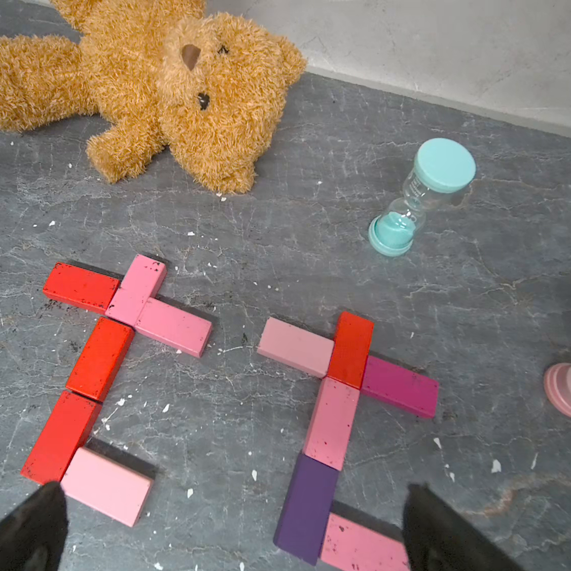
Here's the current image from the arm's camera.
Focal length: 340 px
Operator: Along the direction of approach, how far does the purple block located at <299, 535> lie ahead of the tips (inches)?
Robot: 3.3 in
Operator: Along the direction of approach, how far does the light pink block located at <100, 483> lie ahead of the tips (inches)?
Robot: 4.0 in
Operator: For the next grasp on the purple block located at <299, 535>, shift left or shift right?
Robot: right
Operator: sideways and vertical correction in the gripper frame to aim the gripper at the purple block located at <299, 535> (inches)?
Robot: right: 1.6 in, then down: 6.0 in
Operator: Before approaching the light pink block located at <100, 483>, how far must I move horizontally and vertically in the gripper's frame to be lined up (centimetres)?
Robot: left: 10.1 cm, then down: 12.8 cm
